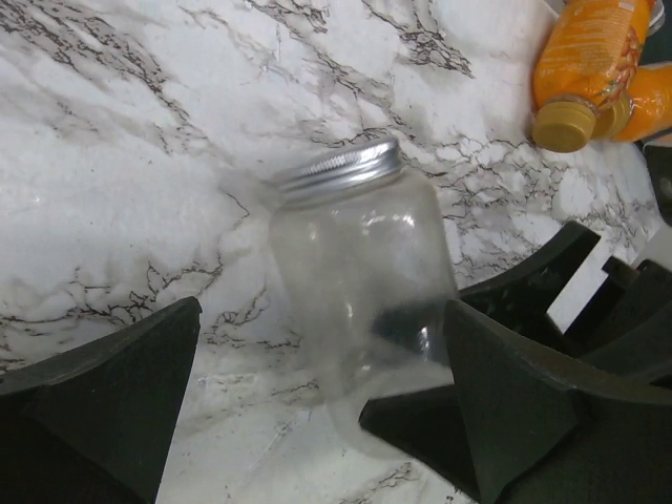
**Question:** Suppose a laser rangefinder on the camera measures both. Which reflection returns sooner, the bottle seen at (589, 60) or the lid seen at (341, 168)?
**Answer:** the lid

**Question:** If pixel size alone were used to judge real size, would that method underestimate or overestimate the cap seen at (614, 118) relative to the lid?
**Answer:** underestimate

**Question:** A vertical line starts at the photo's centre and slides sideways. To reach a side edge without ever crossing the cap seen at (614, 118), which way should it slide, left or right?
**Answer:** left

**Question:** From the camera's view, the cap seen at (614, 118) is on which side of the lid: right or left?
**Answer:** right

**Question:** Suppose I flip the picture like a mirror. Where does the bottle seen at (589, 60) land relative to the lid: left or right?
**Answer:** left

